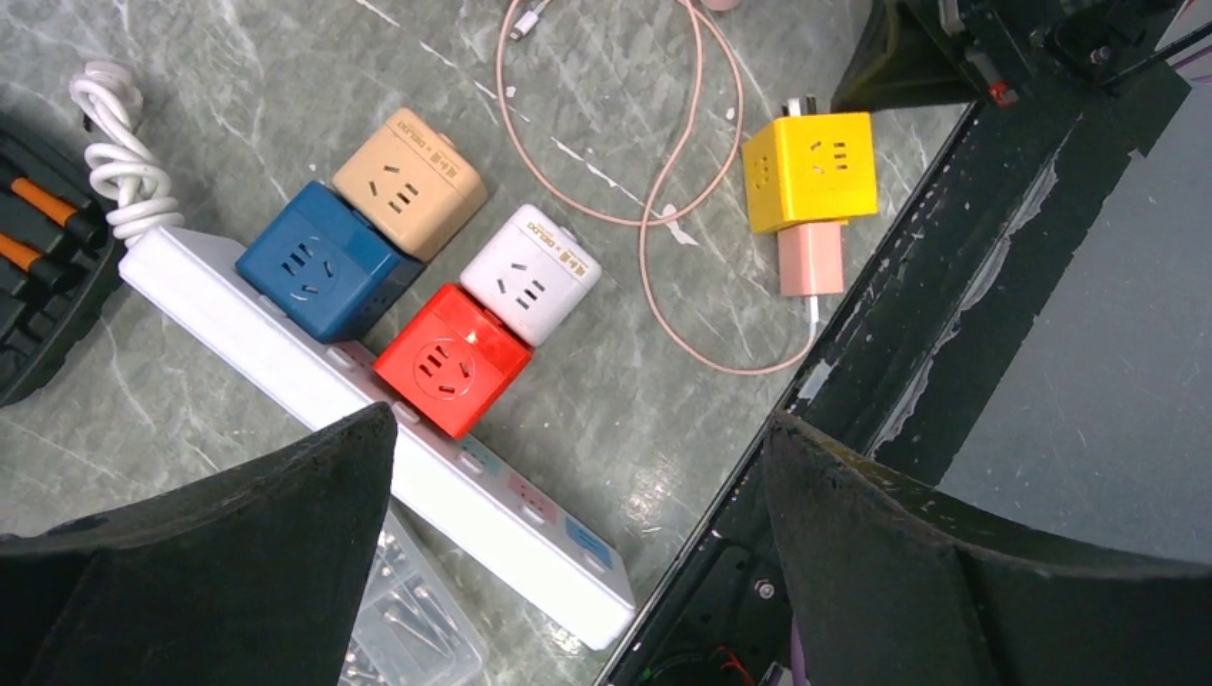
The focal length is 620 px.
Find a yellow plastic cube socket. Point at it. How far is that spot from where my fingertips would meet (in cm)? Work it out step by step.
Where the fingertips would meet: pixel (579, 419), depth: about 14.9 cm
Yellow plastic cube socket: pixel (809, 156), depth: about 34.8 cm
Forward = object depth - fingertip depth = 34.8 - 14.9 = 19.9 cm
Right of the fingertips: about 12.2 cm
Down from the fingertips: about -12.5 cm
Total distance = sqrt(forward^2 + right^2 + down^2) = sqrt(19.9^2 + 12.2^2 + (-12.5)^2) = 26.5 cm
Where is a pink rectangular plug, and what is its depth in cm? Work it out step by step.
Location: (809, 242)
Opposite edges: (809, 224), (813, 295)
Size in pixels = sqrt((813 - 809)^2 + (295 - 224)^2) = 71 px
Actual size: about 4.2 cm
Distance from the camera = focal length * actual size / size in pixels = 620 * 4.2 / 71 = 36.7 cm
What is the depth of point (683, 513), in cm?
39.8
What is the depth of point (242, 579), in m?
0.085
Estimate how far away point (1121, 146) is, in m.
0.439
